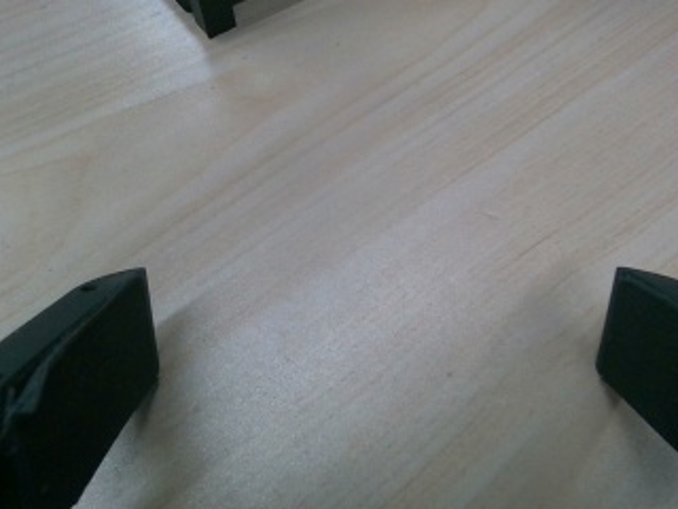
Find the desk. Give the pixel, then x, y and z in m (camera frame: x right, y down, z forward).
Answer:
(359, 191), at (0.005, -0.016, 0.119)

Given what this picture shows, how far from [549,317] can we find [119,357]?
0.089 m

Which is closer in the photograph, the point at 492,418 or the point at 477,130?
the point at 492,418

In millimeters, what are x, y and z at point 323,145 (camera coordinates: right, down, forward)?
(-4, -30, 126)

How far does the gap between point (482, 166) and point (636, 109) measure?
0.052 meters

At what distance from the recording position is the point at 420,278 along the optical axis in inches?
4.29

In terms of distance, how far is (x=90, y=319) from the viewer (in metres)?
0.066

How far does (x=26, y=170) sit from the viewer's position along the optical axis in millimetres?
121

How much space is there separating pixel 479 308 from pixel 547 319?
0.61 inches

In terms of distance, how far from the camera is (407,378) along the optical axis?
0.324ft

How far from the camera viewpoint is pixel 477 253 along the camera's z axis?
0.112 metres

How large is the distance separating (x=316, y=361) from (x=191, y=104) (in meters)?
0.083

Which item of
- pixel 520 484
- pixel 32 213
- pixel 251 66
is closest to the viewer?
pixel 520 484

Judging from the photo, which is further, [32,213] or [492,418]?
[32,213]

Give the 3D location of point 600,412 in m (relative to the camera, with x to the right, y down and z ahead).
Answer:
(0.055, 0.033, 0.096)

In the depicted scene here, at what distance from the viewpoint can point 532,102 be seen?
13.4cm

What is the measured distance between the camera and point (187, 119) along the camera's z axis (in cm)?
12.9

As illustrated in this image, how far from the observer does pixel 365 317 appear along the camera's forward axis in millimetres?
105
